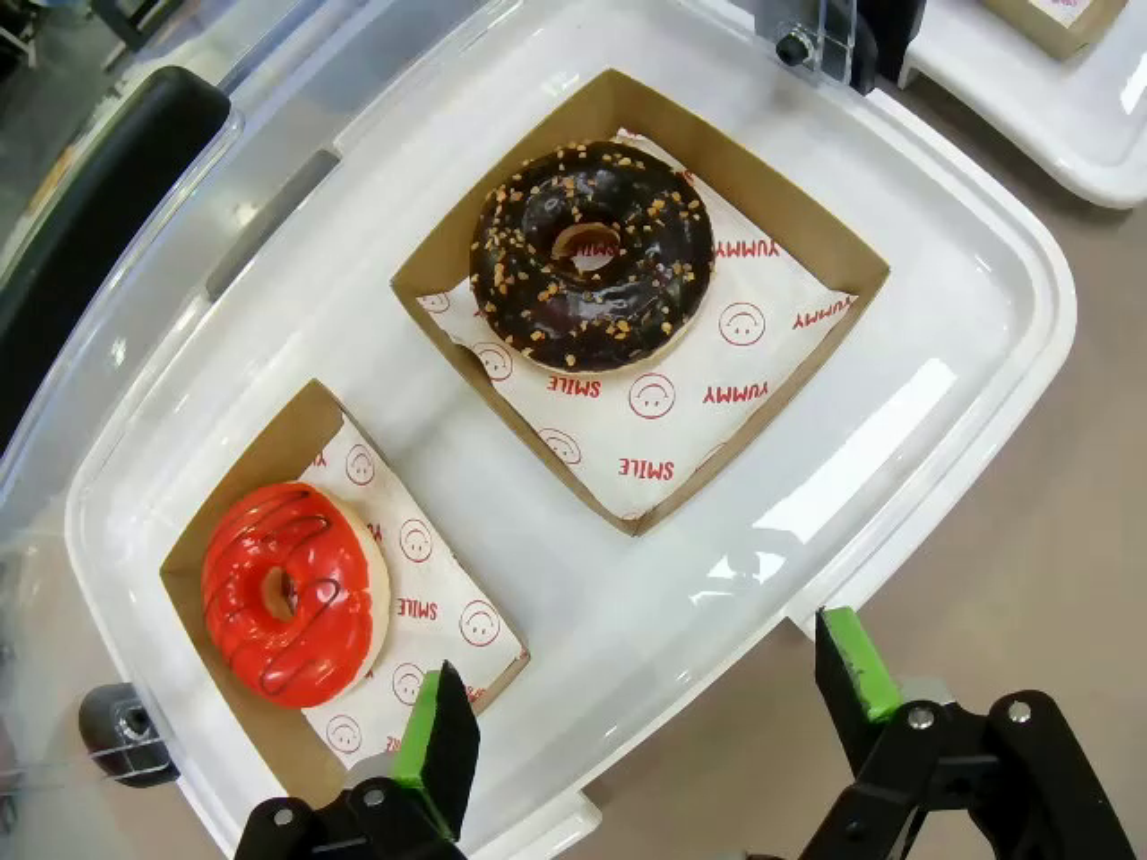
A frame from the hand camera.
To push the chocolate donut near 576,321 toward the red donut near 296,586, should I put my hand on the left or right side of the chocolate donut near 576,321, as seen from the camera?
Right.
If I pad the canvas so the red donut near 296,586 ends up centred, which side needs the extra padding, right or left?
Left.
